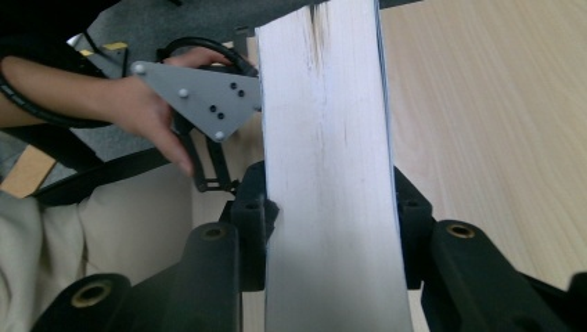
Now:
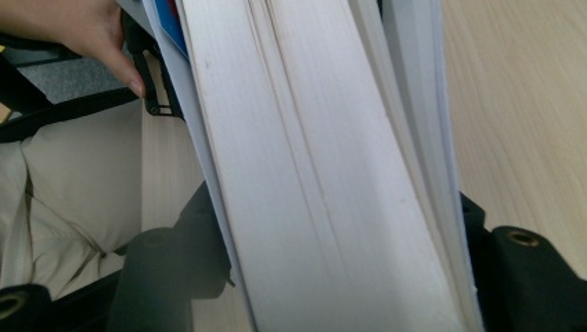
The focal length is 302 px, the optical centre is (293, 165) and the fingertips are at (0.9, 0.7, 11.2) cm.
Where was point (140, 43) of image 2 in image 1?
[187, 127]
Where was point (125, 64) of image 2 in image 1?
[174, 144]
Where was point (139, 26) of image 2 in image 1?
[184, 117]
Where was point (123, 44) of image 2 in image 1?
[171, 122]
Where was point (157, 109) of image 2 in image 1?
[204, 185]
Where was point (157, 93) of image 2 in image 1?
[204, 169]
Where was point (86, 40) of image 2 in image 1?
[138, 123]
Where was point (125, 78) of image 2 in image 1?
[174, 158]
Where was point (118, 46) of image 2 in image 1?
[167, 125]
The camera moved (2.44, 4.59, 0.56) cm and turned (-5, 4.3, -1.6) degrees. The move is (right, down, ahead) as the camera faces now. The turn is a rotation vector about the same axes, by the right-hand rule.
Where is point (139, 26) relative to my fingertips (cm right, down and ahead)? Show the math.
Same point in image 1: (184, 117)
Lens distortion: small
With the camera's turn undone = (184, 117) rotated by (5, -4.3, 1.6) degrees = (157, 84)
Disparity in y = 84 - 26 = 58 px
Pixels from centre = 84 - 165 = -81 px
Depth = (focal length × move down - pixels from centre × move ahead) / disparity = (302 × 4.59 - (-81) × 0.56) / 58 = (1386.18 - (-45.36)) / 58 = 1431.54 / 58 = 24.7 cm
Right of the camera ≈ -12.7 cm
Down from the camera ≈ -11.5 cm
From the fingertips = (right, down, depth) - fingertips = (-12.7, -11.5, 24.7) - (0.9, 0.7, 11.2) = (-13.6, -12.2, 13.5) cm
Between the fingers? no
